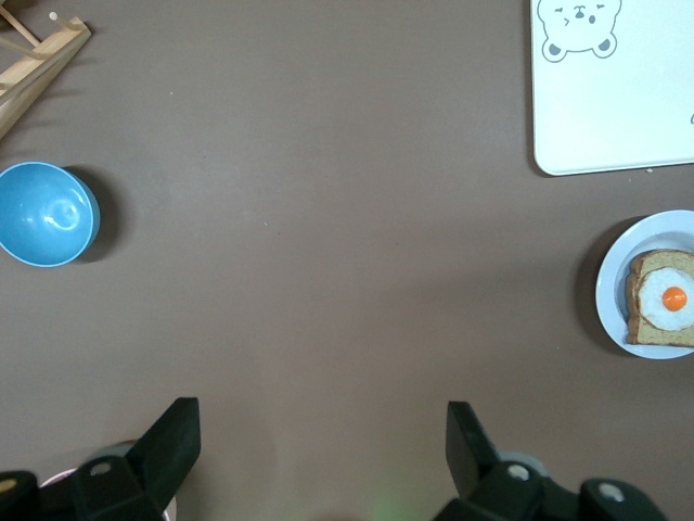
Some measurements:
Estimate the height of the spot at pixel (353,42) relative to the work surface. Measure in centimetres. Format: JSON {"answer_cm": 0.0}
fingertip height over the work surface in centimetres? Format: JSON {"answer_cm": 45.5}
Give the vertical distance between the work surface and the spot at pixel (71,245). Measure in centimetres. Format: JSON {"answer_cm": 2.1}
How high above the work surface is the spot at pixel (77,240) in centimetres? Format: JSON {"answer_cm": 2.0}
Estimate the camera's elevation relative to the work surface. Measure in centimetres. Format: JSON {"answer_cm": 60.7}
